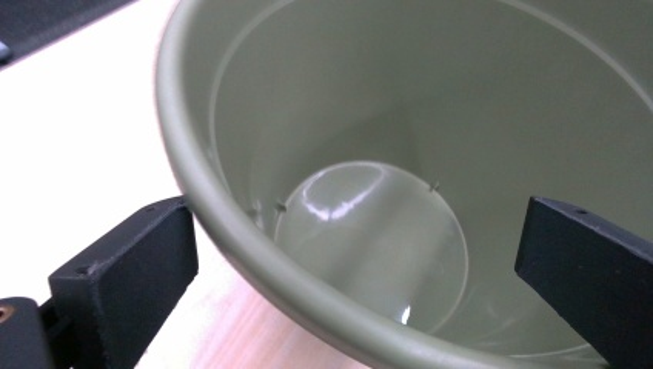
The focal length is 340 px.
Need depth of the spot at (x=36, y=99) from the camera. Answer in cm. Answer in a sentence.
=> The spot at (x=36, y=99) sits 34.1 cm from the camera.
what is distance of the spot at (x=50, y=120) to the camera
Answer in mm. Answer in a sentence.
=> From the lens, the spot at (x=50, y=120) is about 329 mm away.
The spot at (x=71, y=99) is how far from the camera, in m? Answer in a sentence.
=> The spot at (x=71, y=99) has a depth from the camera of 0.345 m.
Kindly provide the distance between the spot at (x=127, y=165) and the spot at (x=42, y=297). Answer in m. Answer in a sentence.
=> The direct distance between the spot at (x=127, y=165) and the spot at (x=42, y=297) works out to 0.122 m.
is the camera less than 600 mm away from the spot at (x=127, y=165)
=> Yes
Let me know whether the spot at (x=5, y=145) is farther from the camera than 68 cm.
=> No
